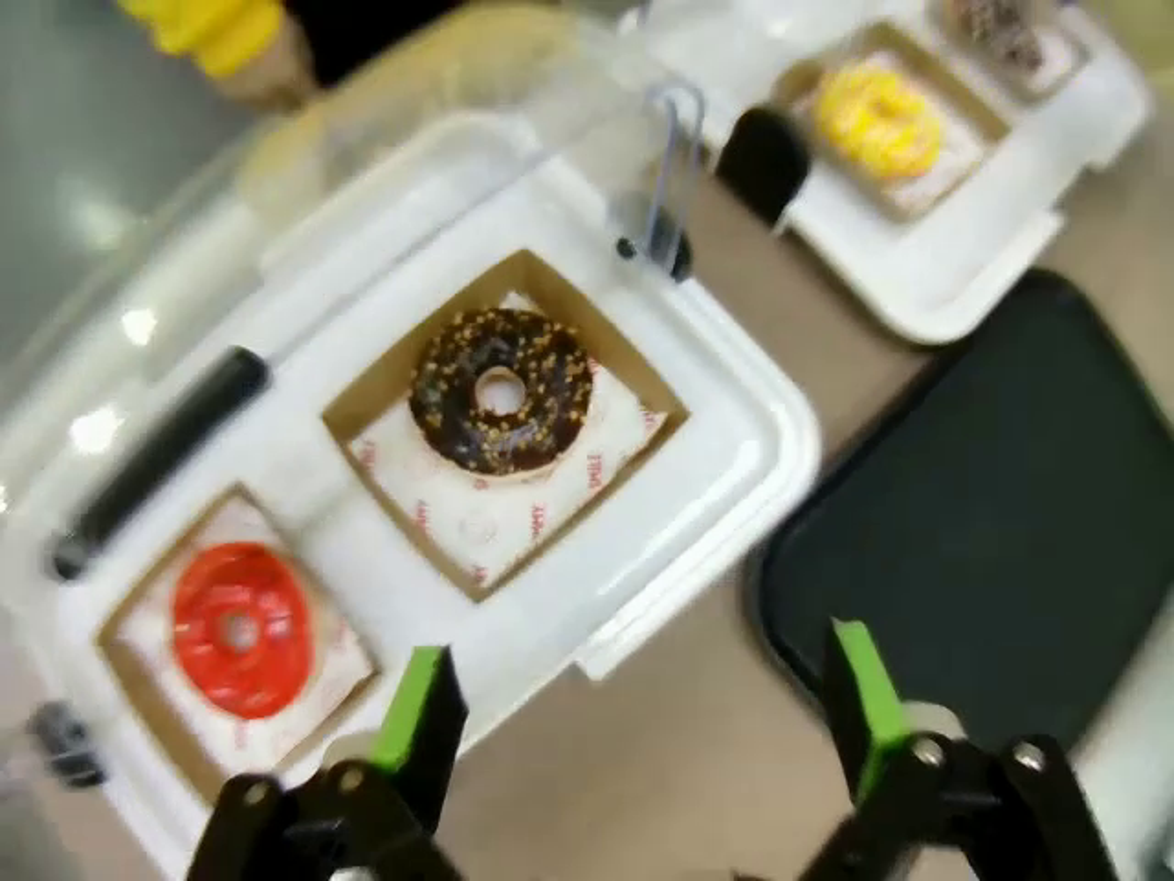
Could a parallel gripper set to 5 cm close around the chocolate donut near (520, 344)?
No.
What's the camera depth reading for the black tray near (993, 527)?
In camera coordinates, the black tray near (993, 527) has a depth of 35.9 cm.
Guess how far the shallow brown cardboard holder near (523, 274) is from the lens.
The distance from the camera to the shallow brown cardboard holder near (523, 274) is 35.3 cm.
